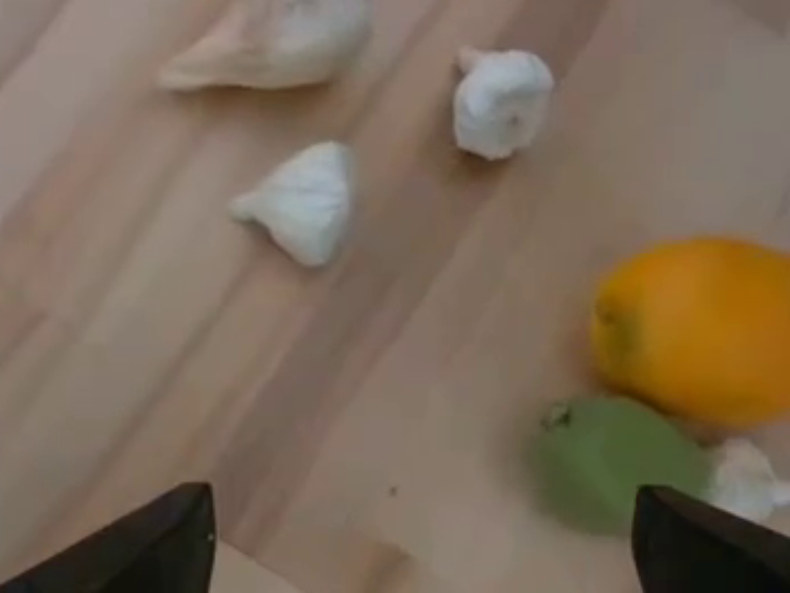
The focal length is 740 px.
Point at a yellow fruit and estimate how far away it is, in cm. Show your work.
Position in the image: (718, 320)
Edges: (706, 423), (736, 240)
Size in the image = √((736 − 706)² + (423 − 240)²) = 185 px
Physical size ≈ 5.5 cm
Depth = focal length × physical size ÷ size in the image = 740 × 5.5 ÷ 185 = 22.0 cm
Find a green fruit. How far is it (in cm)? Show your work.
Position in the image: (607, 449)
Edges: (530, 465), (709, 465)
Size in the image = 709 − 530 = 179 px
Physical size ≈ 5.4 cm
Depth = focal length × physical size ÷ size in the image = 740 × 5.4 ÷ 179 = 22.3 cm
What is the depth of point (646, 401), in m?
0.225
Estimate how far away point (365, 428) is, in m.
0.232
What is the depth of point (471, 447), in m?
0.239
